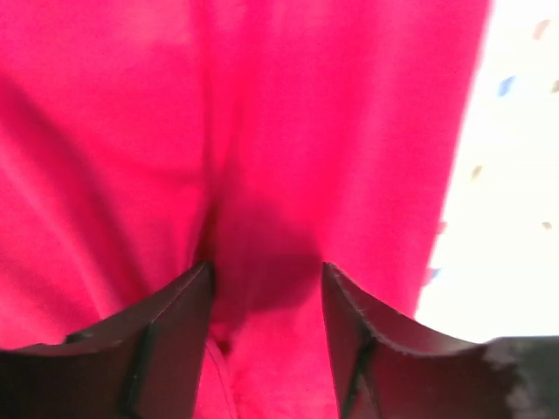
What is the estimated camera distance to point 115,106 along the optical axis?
0.120 m

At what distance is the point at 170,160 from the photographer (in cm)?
13.0

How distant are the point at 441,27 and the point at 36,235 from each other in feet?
0.581

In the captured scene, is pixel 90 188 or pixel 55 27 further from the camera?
pixel 90 188

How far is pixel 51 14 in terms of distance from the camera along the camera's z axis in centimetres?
10.7

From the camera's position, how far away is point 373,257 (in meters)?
0.171

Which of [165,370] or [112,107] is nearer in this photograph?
[165,370]

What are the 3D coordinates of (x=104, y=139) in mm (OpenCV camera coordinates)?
(-66, -27, 123)

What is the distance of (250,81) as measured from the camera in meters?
0.128

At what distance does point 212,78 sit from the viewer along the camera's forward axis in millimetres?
125

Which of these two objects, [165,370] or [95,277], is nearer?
[165,370]

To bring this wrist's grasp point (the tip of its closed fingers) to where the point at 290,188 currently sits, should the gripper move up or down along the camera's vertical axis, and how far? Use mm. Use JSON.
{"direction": "up", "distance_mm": 34}

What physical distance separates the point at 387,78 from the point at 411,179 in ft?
0.155

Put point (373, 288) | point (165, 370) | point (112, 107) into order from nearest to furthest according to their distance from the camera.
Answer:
point (165, 370)
point (112, 107)
point (373, 288)

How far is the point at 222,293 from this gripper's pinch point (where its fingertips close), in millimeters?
28

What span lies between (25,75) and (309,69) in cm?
9.8

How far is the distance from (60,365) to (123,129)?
0.094 metres

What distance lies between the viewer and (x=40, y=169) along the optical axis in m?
0.120

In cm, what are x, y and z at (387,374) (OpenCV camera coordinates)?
(2.0, 3.1, 6.5)

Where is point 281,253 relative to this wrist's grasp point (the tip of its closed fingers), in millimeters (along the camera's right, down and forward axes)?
(7, -5, 9)

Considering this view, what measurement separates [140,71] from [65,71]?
0.024m

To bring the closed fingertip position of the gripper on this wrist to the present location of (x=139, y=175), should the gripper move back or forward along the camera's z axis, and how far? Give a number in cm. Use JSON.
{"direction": "back", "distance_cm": 1.8}

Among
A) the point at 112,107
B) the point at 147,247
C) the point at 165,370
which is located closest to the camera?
the point at 165,370

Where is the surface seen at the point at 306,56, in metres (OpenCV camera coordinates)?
(0.008, -0.060, 0.129)

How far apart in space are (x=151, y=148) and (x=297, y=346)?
12.8 centimetres

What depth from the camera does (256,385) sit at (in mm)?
191

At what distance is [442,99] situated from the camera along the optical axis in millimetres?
144
